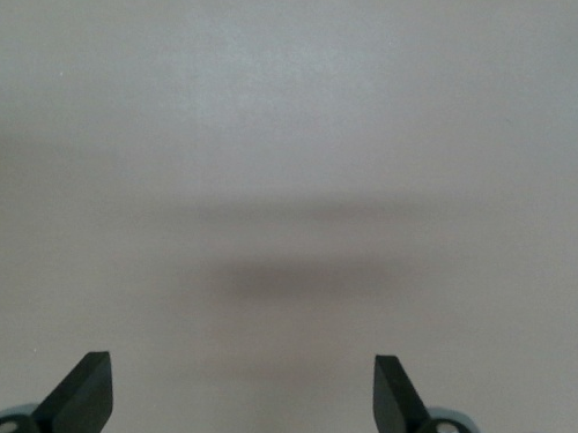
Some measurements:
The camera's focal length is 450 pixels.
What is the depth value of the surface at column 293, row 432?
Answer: 0.601 m.
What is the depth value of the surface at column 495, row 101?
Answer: 0.524 m.
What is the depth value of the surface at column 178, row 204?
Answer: 0.541 m.
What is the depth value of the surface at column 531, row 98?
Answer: 0.524 m.
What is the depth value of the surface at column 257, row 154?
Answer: 0.532 m.
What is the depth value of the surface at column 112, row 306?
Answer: 0.564 m.
